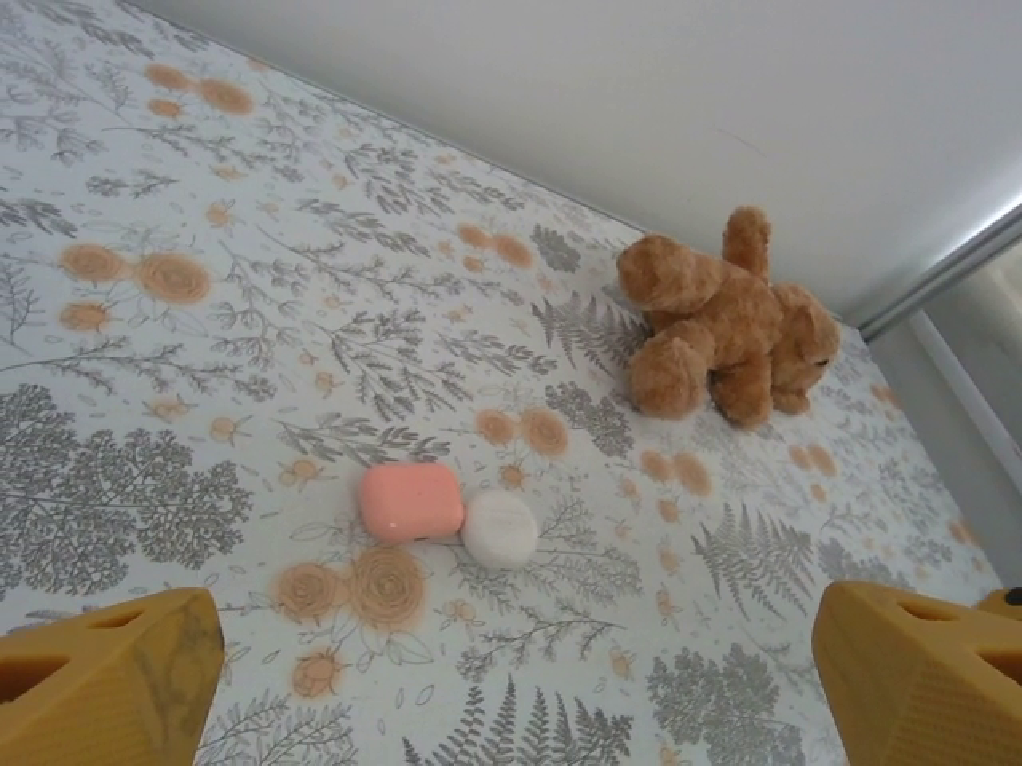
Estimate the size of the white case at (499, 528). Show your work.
Actual size ≈ 4.8 cm
Edges: (499, 489), (499, 568)
Size in pixels = 568 − 489 = 79 px
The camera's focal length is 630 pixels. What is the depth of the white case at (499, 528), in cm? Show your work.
Depth = focal length × actual size ÷ size in pixels = 630 × 4.8 ÷ 79 = 38.3 cm
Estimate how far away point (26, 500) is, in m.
0.271
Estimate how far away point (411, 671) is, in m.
0.315
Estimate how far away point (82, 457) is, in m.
0.293
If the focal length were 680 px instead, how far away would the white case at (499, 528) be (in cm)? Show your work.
Depth = focal length × actual size ÷ size in pixels = 680 × 4.8 ÷ 79 = 41.3 cm
